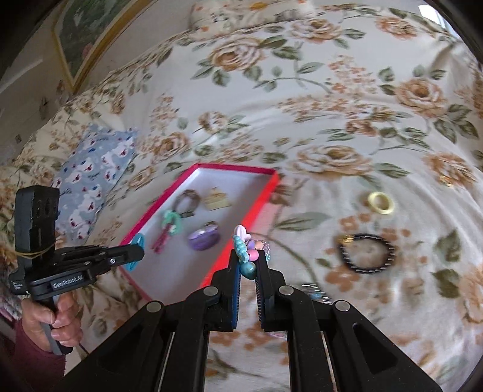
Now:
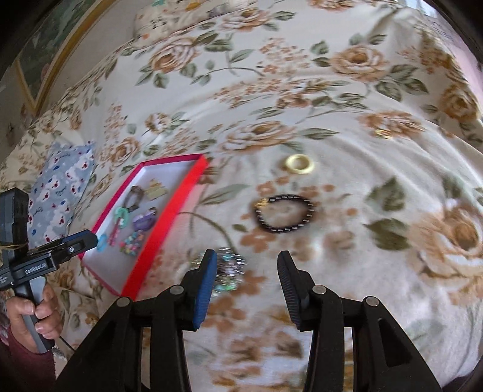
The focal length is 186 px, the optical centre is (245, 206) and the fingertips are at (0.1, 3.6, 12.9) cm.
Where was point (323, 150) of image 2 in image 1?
[399, 190]
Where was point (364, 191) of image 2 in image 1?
[432, 239]
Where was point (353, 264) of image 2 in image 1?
[421, 309]
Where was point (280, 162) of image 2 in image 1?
[362, 197]
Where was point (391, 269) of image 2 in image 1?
[446, 314]
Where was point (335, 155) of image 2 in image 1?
[410, 198]
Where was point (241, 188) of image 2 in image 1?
[323, 218]
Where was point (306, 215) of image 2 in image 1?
[388, 259]
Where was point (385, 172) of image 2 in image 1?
[449, 223]
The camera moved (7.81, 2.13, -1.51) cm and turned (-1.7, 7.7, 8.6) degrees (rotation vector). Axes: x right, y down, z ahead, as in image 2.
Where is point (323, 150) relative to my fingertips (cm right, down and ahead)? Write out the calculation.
Same point in image 1: (399, 190)
Lens distortion: too large to triangulate
Depth by eye ≈ 24.7 cm
Right of the camera ≈ 11.4 cm
Down from the camera ≈ -8.3 cm
Offset = (right, down, depth) − fingertips = (11.4, -8.3, 24.7) − (0.1, 3.6, 12.9) = (11.3, -11.9, 11.8) cm
Between the fingers? no
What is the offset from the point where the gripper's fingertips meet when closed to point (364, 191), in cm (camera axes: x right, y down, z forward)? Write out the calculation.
Same point in image 1: (432, 239)
Lens distortion: too large to triangulate
Depth by eye ≈ 18.3 cm
Right of the camera ≈ 13.8 cm
Down from the camera ≈ -1.8 cm
Offset = (right, down, depth) − fingertips = (13.8, -1.8, 18.3) − (0.1, 3.6, 12.9) = (13.7, -5.4, 5.4) cm
Between the fingers? no
